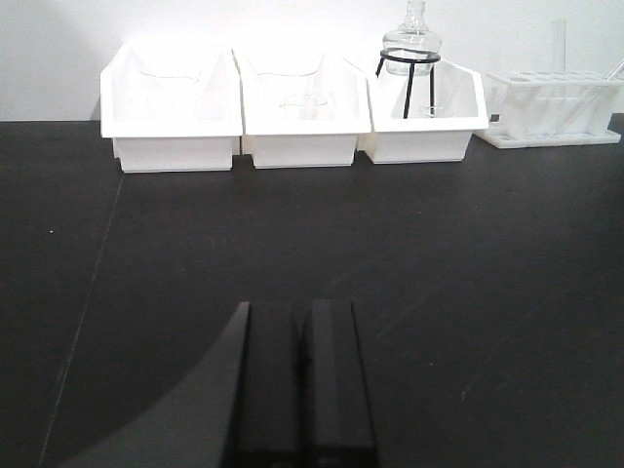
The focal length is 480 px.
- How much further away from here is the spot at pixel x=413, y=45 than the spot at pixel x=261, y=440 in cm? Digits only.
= 55.6
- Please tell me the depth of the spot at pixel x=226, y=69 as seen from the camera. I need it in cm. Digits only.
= 61.8
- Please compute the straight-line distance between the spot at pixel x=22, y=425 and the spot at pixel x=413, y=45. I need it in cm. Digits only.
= 57.5
